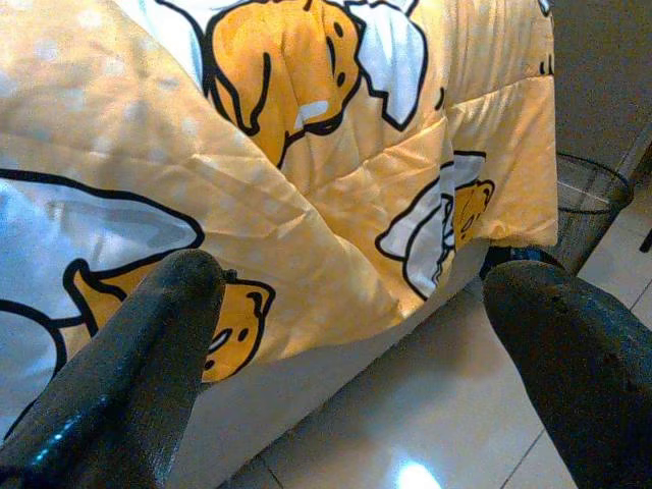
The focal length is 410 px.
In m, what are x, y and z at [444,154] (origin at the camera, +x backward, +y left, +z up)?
(-0.416, -0.121, 0.088)

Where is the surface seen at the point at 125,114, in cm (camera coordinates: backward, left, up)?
(-23.4, 11.2, 7.2)

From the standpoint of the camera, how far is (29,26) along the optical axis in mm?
215

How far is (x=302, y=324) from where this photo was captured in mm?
377

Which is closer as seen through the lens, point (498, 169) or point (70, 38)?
point (70, 38)

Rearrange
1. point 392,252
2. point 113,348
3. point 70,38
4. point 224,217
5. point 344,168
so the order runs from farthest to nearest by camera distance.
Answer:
1. point 392,252
2. point 344,168
3. point 224,217
4. point 70,38
5. point 113,348

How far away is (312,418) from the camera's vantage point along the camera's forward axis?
670 mm

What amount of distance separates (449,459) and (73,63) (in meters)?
0.681

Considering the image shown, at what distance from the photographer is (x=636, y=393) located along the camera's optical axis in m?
0.062

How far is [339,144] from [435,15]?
0.168 metres

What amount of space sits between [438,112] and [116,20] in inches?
10.72

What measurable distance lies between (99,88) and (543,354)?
245mm

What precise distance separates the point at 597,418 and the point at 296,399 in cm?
55.0

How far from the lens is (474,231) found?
2.060ft

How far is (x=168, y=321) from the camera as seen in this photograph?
71 mm

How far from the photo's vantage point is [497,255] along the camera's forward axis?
0.861m

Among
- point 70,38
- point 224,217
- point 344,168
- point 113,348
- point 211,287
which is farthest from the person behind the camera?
point 344,168

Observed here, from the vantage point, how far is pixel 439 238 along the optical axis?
451mm

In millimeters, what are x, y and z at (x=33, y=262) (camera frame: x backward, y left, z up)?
(-234, 163, -11)

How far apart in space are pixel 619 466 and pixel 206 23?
12.50 inches

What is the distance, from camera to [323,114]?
0.333 meters

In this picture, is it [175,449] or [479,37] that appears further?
[479,37]

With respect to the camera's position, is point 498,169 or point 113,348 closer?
point 113,348
